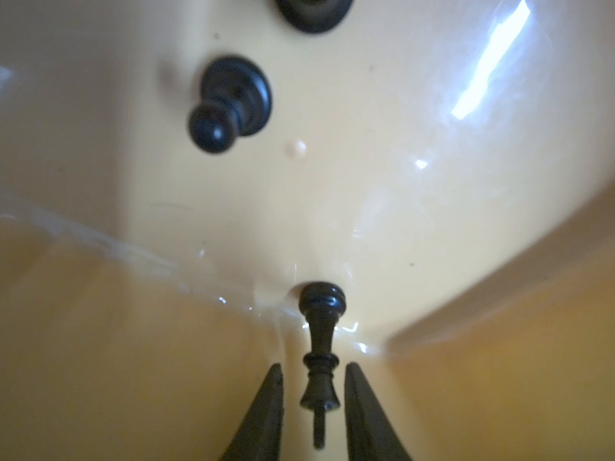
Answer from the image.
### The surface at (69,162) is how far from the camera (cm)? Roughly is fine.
8

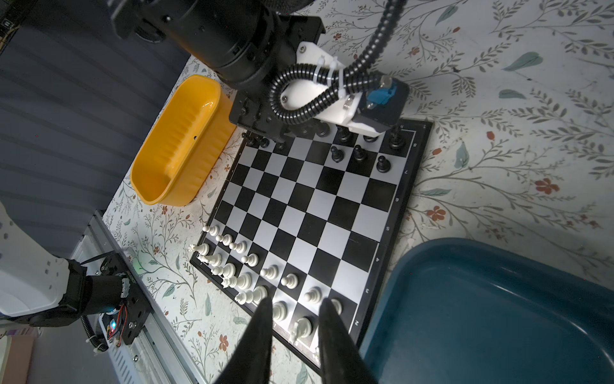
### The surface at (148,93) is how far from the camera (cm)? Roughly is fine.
62

